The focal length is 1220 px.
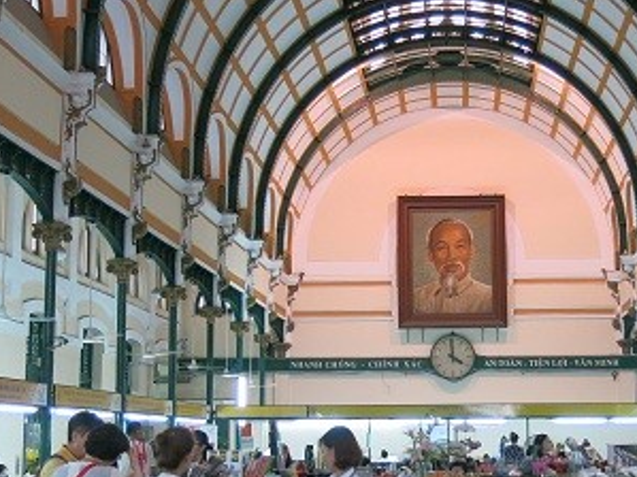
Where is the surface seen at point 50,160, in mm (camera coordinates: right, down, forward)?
(-3950, -1146, 18302)

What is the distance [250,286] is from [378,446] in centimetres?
776

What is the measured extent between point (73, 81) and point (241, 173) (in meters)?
15.8

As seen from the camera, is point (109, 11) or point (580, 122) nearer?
point (109, 11)

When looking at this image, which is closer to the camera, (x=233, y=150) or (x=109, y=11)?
(x=109, y=11)

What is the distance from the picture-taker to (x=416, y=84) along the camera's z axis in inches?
1674

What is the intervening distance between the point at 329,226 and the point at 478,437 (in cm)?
961

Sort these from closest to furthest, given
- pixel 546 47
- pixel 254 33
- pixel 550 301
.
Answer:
pixel 254 33 < pixel 546 47 < pixel 550 301

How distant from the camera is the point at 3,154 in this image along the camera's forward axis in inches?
663

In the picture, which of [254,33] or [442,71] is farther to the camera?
[442,71]

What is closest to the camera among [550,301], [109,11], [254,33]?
[109,11]

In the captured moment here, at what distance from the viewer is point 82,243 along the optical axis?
2729 centimetres

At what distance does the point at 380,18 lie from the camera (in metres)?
36.5

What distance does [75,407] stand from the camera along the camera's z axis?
18633 millimetres

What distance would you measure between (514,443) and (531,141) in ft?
67.6

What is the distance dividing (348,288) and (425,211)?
4027mm

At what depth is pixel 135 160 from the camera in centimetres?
2295

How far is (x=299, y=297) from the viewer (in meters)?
45.0

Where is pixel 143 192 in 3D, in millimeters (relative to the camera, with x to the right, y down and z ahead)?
(-3335, -876, 23647)

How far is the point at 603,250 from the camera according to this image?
4414 cm

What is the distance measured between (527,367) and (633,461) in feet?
89.3

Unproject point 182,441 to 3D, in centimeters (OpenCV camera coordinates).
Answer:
(-71, 107, 643)

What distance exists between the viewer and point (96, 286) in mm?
28395
